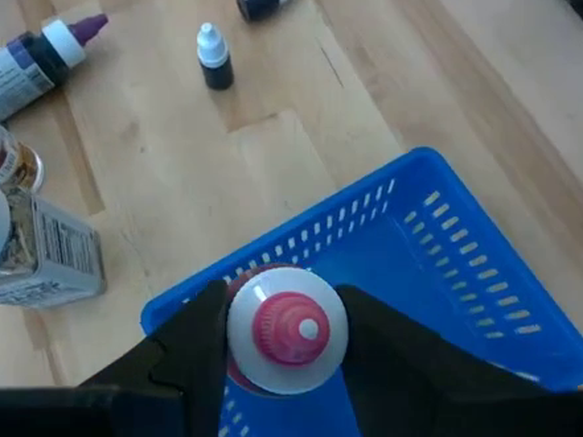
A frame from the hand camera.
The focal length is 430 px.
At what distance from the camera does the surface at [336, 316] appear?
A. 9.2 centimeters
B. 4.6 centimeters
A

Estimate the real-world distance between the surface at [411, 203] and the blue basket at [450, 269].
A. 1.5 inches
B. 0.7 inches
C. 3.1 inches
A

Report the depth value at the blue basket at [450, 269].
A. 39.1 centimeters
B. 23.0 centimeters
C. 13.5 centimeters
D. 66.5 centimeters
B

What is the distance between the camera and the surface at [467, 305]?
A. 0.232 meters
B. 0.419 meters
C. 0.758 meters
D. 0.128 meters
A

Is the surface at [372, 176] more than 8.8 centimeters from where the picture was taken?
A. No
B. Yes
B

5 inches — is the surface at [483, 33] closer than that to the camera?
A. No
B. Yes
A

